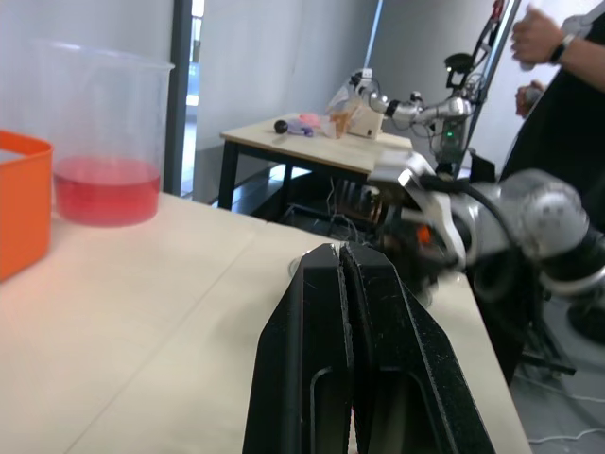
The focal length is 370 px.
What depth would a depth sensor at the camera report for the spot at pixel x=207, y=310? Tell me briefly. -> 18.1 inches.
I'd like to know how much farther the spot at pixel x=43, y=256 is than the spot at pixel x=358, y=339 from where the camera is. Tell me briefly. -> Approximately 16.7 inches.
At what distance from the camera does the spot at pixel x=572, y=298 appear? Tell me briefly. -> The depth is 14.3 inches.
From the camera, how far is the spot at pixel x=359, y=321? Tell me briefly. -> The camera is 2.5 inches from the spot at pixel x=359, y=321.
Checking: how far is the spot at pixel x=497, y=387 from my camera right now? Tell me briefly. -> The spot at pixel x=497, y=387 sits about 15.8 inches away.
